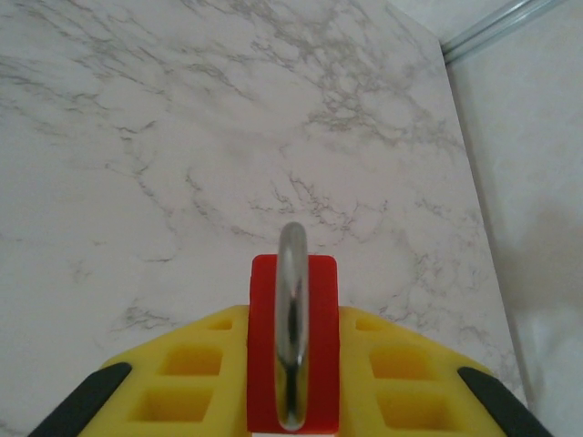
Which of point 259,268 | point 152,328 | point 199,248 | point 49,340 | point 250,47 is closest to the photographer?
point 259,268

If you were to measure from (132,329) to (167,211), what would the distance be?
80 millimetres

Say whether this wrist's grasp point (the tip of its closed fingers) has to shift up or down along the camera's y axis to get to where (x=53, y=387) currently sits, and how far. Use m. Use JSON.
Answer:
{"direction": "down", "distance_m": 0.060}

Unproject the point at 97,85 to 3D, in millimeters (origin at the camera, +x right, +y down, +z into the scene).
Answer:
(-131, -90, 240)

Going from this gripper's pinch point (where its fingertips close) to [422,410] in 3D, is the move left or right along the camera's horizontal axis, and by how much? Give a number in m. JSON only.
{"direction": "right", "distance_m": 0.022}

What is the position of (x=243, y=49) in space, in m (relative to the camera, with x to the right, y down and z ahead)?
(-0.044, -0.158, 0.336)

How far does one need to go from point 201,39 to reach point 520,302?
61.4 centimetres

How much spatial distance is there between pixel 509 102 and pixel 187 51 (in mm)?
574

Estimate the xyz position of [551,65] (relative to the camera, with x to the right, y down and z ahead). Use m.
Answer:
(0.423, -0.246, 0.572)

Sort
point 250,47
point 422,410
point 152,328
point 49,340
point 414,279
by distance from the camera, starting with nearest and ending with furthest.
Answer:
point 422,410, point 49,340, point 152,328, point 250,47, point 414,279

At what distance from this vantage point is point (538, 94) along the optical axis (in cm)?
58.4

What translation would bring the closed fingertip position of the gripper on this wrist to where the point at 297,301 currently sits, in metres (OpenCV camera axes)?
(0.000, -0.014, -0.029)

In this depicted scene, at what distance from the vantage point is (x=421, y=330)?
0.404m

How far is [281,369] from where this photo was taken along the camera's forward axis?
0.064 meters

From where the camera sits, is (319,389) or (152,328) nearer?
(319,389)

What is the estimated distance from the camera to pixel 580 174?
1.756 ft

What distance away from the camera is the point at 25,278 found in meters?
0.190

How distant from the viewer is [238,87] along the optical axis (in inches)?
12.58

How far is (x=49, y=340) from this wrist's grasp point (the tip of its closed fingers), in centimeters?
16.5

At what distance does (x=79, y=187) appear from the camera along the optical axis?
217mm

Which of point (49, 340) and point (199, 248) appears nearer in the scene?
point (49, 340)

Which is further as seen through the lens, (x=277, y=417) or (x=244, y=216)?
(x=244, y=216)

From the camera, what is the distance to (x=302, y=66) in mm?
386

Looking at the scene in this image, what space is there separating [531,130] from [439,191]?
0.745 feet

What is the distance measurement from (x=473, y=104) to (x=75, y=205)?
688 millimetres

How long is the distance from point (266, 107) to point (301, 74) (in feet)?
0.249

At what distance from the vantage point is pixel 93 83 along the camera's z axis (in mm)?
238
